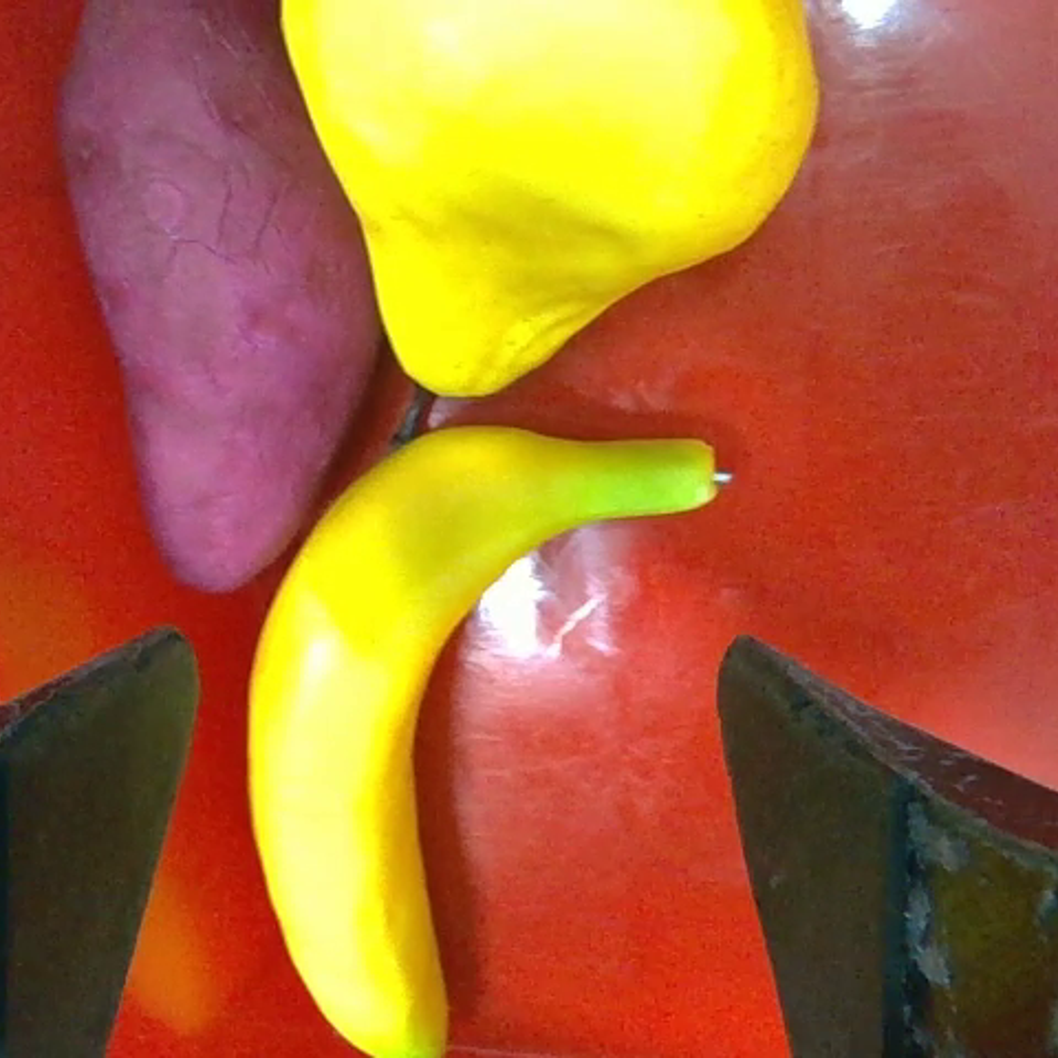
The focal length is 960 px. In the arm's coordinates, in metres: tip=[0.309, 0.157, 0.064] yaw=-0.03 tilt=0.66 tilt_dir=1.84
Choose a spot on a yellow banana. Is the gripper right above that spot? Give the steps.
Yellow banana: pixel (477, 490)
Going straight down, the gripper lands at: (493, 590)
Error right in the picture ≈ -0.003 m
Error up in the picture ≈ 0.019 m
Picture right, in the arm's axes = (cos(yaw), sin(yaw)) = (cos(-0.03), sin(-0.03)) = (1.000, -0.030)
Picture up, in the arm's axes = (-sin(yaw), cos(yaw)) = (0.030, 1.000)
Move = error right × picture right + error up × picture up = -0.003 × (1.000, -0.030) + 0.019 × (0.030, 1.000) = (-0.002, 0.019) m
Goal = tip + move = (0.309, 0.157) + (-0.002, 0.019) = (0.307, 0.176) m
Length of the move = √((-0.002)² + 0.019²) = 0.019 m
Lined up (within 0.02 m)? 0.019 < 0.02, so yes
